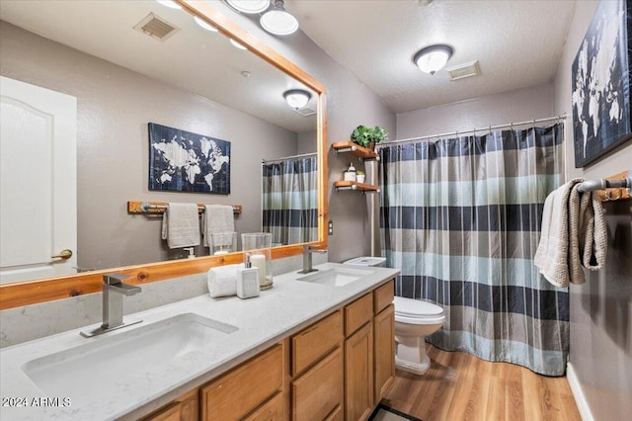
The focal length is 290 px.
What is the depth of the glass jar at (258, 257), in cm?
149.9
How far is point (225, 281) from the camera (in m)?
1.28
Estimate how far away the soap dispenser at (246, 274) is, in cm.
128.1
